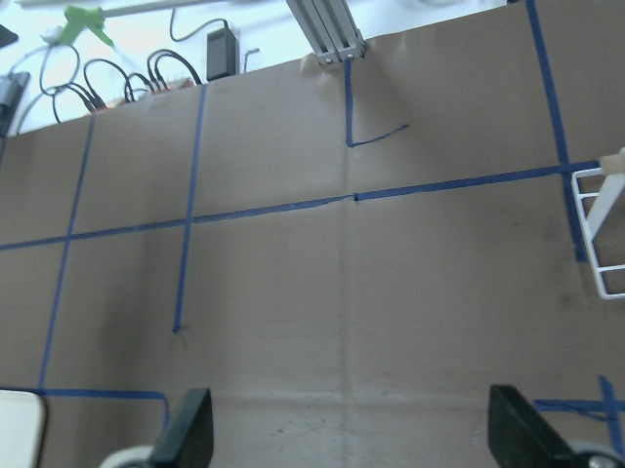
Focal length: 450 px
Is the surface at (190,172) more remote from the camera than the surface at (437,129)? Yep
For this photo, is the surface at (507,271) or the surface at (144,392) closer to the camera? The surface at (507,271)
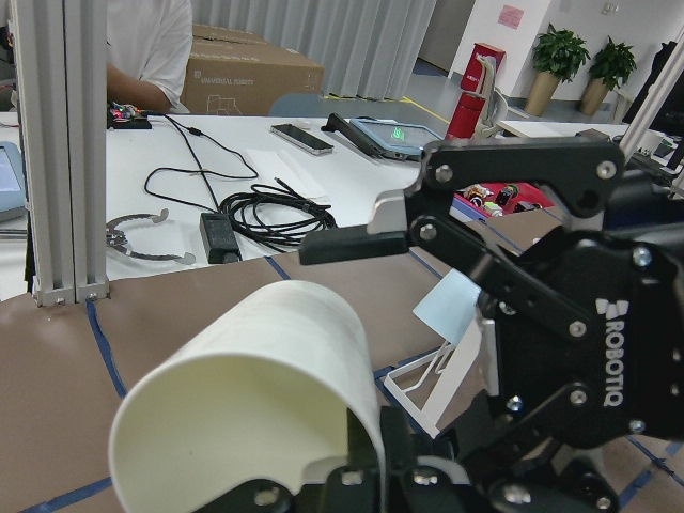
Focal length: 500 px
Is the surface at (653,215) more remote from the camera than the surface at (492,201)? Nope
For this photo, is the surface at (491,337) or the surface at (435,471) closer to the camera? The surface at (435,471)
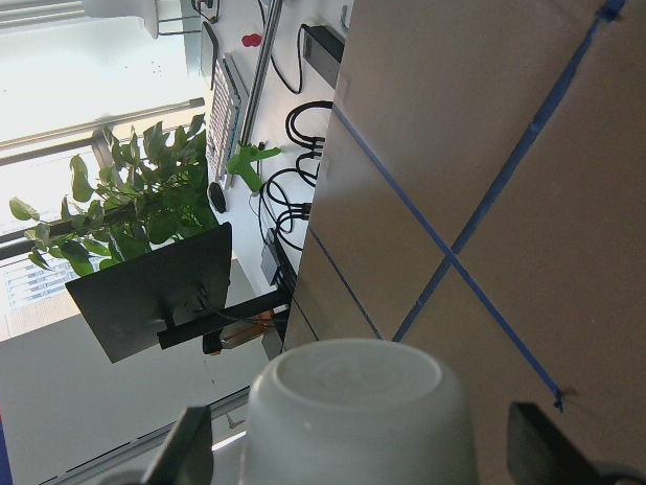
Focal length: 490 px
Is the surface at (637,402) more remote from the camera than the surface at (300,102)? Nope
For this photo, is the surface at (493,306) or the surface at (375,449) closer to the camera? The surface at (375,449)
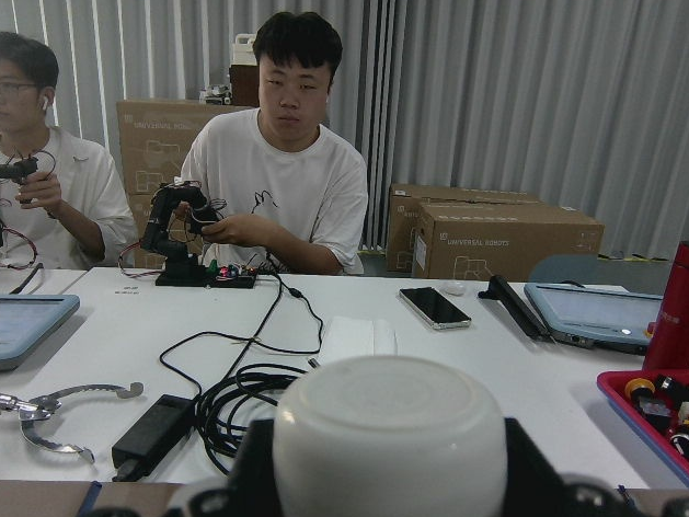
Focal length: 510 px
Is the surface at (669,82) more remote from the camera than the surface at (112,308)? Yep
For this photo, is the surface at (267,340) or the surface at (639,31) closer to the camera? The surface at (267,340)
